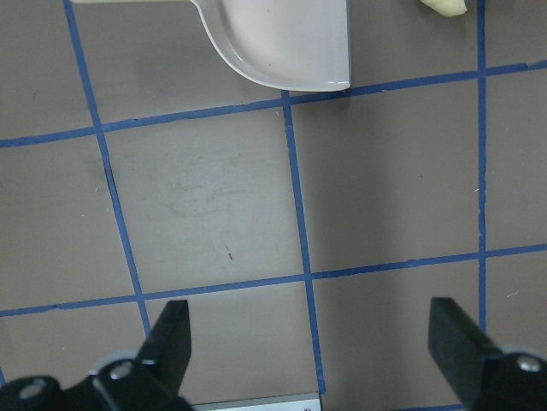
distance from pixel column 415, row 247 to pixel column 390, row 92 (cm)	21
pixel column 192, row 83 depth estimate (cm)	49
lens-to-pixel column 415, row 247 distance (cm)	54
